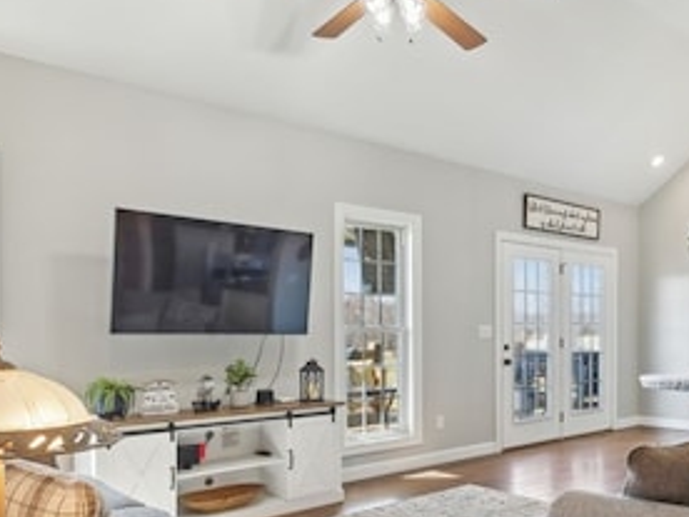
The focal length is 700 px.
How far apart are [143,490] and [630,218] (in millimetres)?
5792

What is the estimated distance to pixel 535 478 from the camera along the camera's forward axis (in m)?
5.02

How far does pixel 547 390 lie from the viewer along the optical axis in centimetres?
668

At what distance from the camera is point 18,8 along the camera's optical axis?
4117mm

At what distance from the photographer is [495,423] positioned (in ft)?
20.2

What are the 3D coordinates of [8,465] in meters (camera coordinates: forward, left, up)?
(1.62, 0.66, -0.44)

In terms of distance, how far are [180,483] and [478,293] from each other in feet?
9.57

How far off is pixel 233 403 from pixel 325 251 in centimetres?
129

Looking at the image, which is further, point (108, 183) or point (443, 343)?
point (443, 343)

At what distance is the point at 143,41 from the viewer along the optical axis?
4.43 meters

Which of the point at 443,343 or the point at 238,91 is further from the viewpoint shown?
the point at 443,343

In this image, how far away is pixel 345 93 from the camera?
201 inches

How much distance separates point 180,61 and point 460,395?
328cm

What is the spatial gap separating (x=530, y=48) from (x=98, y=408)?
3.59 meters

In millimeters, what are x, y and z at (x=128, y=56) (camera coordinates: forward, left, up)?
(4519, 1124, 1100)

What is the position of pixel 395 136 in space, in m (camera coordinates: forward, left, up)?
(5.63, -0.44, 0.93)

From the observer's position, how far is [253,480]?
4.72m

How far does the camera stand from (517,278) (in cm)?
650

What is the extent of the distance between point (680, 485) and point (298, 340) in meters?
3.56

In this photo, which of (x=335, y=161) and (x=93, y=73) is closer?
(x=93, y=73)

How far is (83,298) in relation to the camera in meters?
4.48
